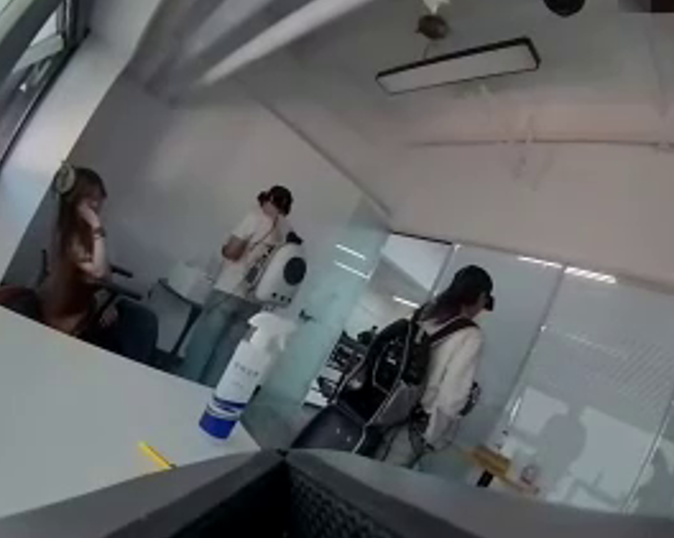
**Question:** Give the depth of the spot at pixel (516, 154) relative to the camera. Report lengths in cm.
**Answer:** 362 cm

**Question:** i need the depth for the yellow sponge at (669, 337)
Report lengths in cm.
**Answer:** I don't see the yellow sponge anywhere in the frame.

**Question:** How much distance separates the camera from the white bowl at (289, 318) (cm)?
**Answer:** I don't see a white bowl.

**Question:** Can you see a long light fitting? (yes/no)
**Answer:** yes

**Question:** Distance of the spot at pixel (539, 8) from the lens (cm)?
**Answer:** 208 cm

